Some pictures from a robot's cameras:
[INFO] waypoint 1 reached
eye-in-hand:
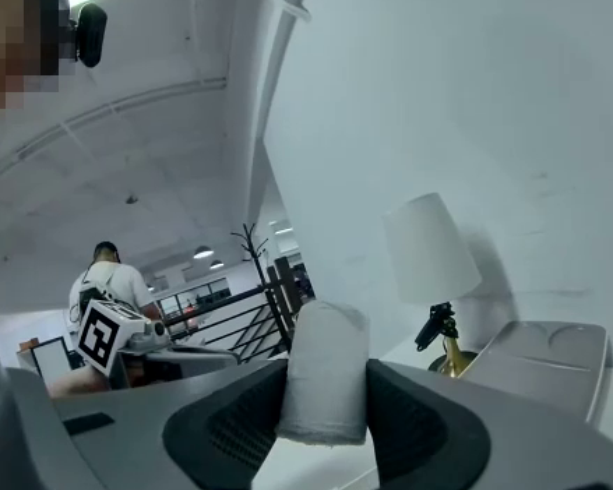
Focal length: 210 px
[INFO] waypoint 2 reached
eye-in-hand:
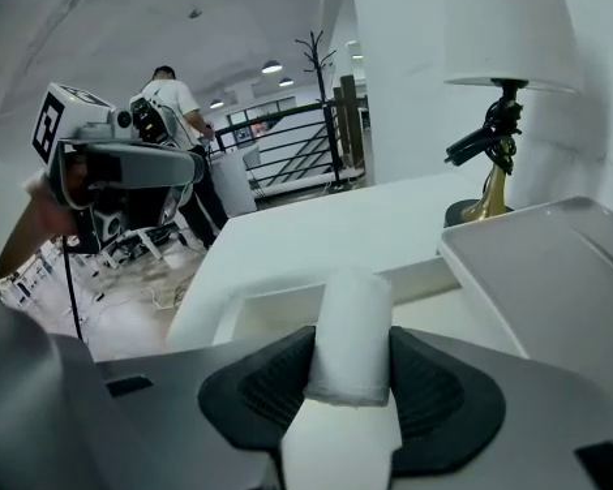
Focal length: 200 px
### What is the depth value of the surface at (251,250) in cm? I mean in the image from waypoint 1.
233.3

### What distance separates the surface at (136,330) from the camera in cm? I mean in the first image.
21.1

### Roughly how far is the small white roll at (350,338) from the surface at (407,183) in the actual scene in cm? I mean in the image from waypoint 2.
44.6

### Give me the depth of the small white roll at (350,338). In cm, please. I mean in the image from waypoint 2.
9.4

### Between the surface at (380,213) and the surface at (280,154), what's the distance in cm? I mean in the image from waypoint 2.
260.3

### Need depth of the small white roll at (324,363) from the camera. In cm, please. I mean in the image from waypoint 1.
9.2

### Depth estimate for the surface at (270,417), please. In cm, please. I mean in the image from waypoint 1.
8.1

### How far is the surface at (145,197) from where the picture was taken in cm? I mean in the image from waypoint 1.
393.0

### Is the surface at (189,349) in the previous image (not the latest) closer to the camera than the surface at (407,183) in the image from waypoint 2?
Yes.

